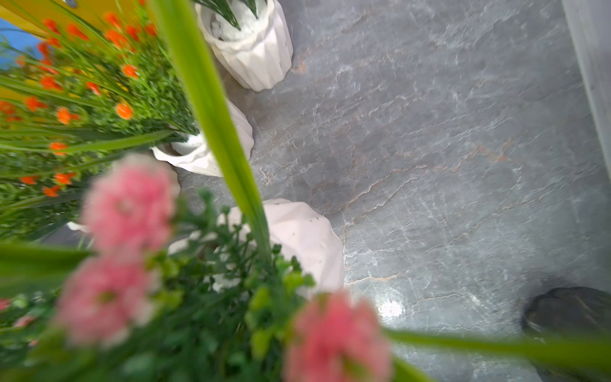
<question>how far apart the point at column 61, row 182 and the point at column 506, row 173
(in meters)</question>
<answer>About 0.399 m.</answer>
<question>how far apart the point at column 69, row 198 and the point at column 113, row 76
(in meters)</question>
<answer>About 0.108 m.</answer>
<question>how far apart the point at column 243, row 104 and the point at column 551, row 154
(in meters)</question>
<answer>About 0.367 m.</answer>
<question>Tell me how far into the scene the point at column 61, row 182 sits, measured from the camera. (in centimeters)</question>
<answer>About 14.2 cm.</answer>
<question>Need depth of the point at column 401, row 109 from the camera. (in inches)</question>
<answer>About 10.3 in.</answer>
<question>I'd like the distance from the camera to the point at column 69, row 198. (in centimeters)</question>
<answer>About 17.6 cm.</answer>
